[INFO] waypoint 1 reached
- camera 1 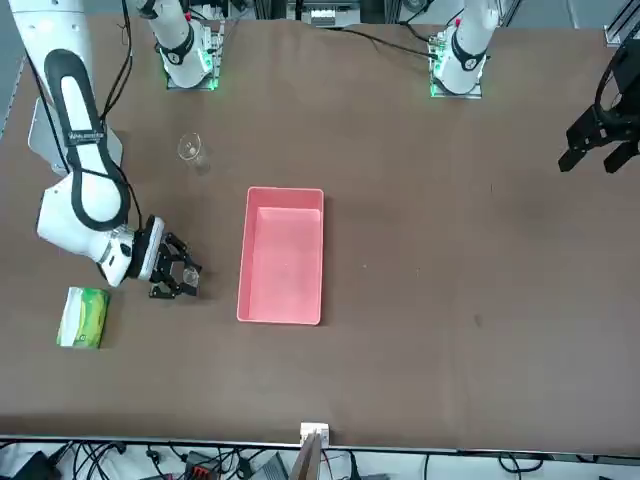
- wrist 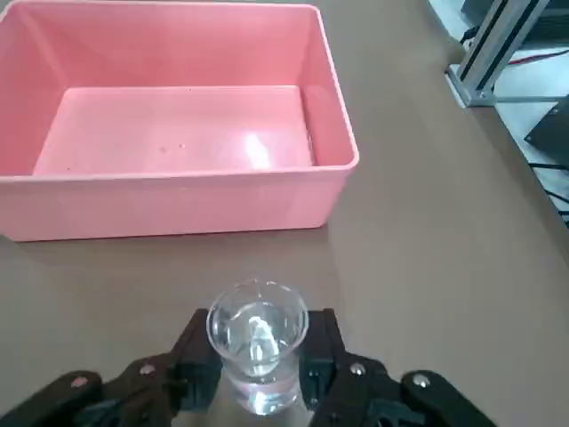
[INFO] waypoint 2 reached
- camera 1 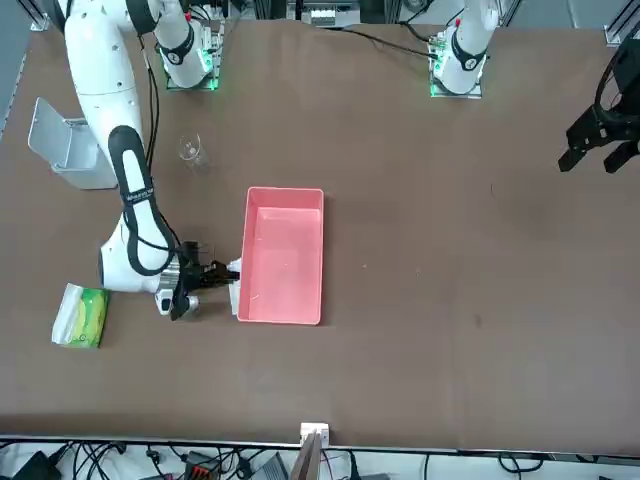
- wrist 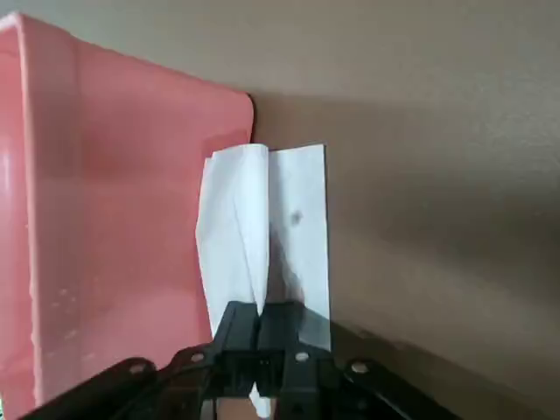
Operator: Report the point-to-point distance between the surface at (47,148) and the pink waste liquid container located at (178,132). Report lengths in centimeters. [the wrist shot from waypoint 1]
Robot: 14.2 centimetres.
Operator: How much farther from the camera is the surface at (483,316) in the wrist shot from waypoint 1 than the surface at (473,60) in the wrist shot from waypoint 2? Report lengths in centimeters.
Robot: 20.1 centimetres.
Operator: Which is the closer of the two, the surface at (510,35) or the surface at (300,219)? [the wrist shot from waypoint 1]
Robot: The surface at (300,219).
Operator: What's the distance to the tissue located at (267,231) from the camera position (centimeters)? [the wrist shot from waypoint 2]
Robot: 15.9 centimetres.
